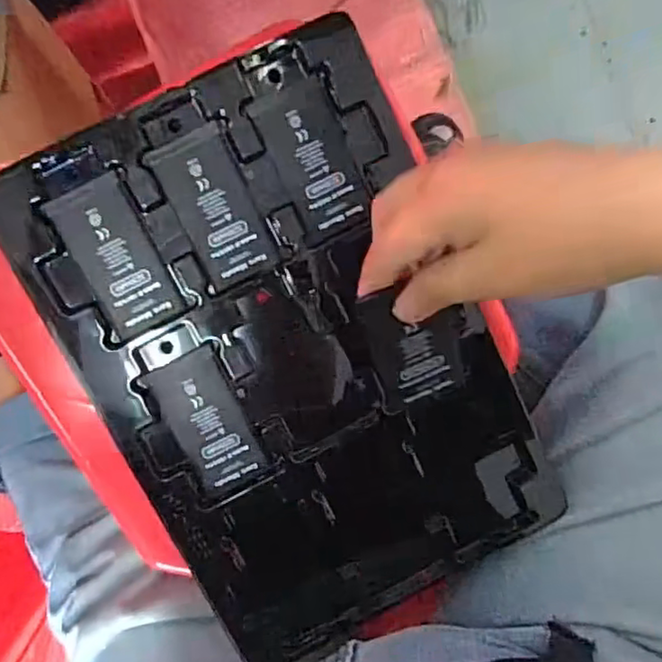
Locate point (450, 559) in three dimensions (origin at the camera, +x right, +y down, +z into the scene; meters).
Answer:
(0.075, 0.144, 0.389)

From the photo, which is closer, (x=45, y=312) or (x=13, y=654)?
(x=45, y=312)

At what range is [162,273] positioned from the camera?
354 mm

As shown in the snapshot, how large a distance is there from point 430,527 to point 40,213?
29.3 centimetres

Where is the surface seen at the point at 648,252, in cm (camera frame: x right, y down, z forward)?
(10.5, -2.6, 20.9)

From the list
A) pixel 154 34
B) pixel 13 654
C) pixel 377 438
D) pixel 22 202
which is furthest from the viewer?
pixel 154 34

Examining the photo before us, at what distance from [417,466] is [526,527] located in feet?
0.271

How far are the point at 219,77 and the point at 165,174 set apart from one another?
60 millimetres

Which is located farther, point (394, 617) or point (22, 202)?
point (394, 617)

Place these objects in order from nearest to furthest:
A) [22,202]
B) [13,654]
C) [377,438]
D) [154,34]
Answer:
[22,202] < [377,438] < [13,654] < [154,34]

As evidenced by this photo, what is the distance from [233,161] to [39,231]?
11.3 cm

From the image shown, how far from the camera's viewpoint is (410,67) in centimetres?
88.1

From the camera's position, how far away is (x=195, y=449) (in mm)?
366

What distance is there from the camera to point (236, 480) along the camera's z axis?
37.1 cm

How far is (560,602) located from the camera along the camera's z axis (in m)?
0.379

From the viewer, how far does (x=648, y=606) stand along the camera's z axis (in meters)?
0.369

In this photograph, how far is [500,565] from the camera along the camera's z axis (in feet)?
1.278

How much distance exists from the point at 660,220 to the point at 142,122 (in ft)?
0.858

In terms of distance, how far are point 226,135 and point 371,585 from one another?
28.4cm

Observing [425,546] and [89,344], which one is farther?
[425,546]

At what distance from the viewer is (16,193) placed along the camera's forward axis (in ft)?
1.104

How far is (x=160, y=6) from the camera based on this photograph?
2.511 ft

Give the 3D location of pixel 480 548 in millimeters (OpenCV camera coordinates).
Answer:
(95, 138, 391)
